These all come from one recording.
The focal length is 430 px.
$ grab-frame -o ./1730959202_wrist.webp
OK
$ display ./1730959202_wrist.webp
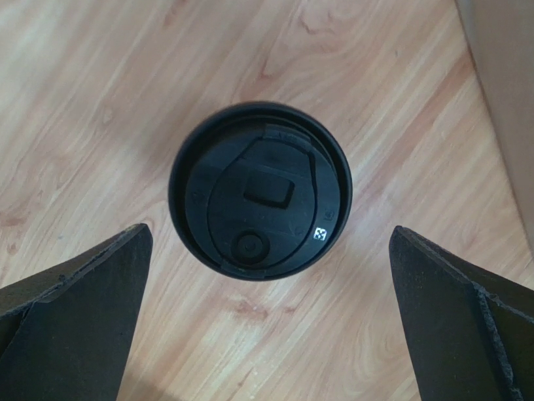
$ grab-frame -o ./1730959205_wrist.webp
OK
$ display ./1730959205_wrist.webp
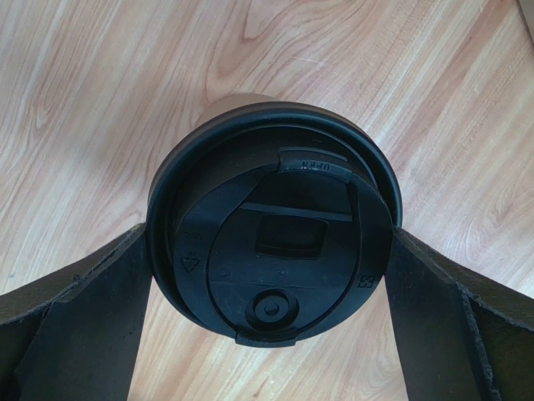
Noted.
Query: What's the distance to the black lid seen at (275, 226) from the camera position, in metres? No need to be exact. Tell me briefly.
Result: The black lid seen at (275, 226) appears at a camera distance of 0.13m.
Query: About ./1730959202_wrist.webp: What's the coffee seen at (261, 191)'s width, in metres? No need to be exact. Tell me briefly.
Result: A gripper closing on the coffee seen at (261, 191) needs an opening of about 0.09m.
